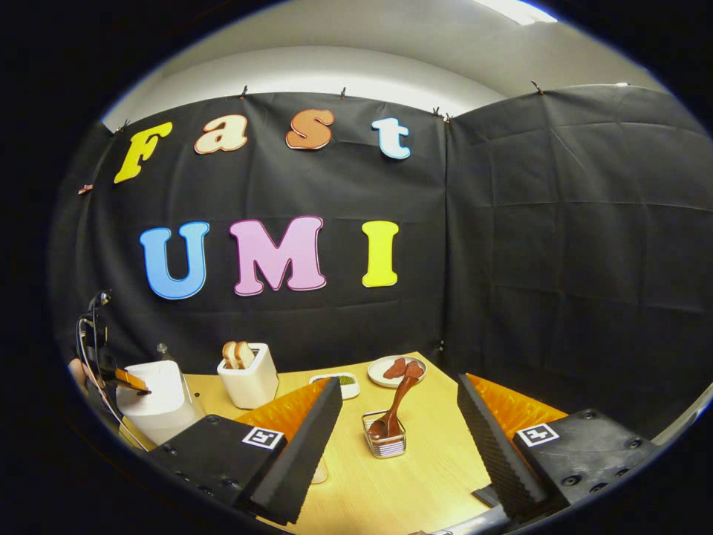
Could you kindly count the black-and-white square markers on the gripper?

Two markers.

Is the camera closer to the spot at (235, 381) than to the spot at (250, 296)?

Yes.

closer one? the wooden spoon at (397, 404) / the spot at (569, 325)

wooden spoon at (397, 404)

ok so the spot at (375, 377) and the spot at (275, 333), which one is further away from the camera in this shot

spot at (275, 333)

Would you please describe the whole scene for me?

A gripper reaches over a light wooden table holding a white container with bread, a small wire basket with brown utensils, and some white dishes. Behind the table hang black cloths decorated with large colorful letters. Another white container stands at the left side of the table.

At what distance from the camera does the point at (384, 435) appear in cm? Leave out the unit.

36

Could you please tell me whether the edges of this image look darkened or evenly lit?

The edges are darkened, with black corners around a rounded fisheye view.

